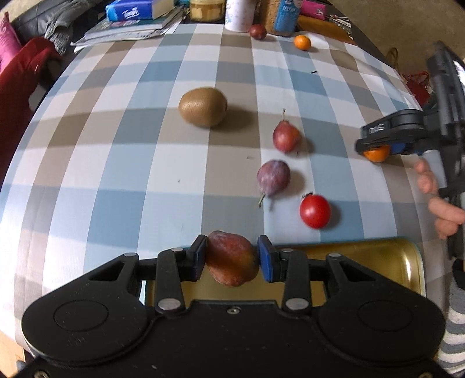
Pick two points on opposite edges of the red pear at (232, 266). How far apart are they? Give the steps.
Real span ≈ 3.6 cm
Edge pixels: (232, 233), (232, 287)
Span in the image = 287 - 233 = 54 px
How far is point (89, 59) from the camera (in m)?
0.34
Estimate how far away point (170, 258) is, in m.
0.09
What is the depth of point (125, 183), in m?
0.23
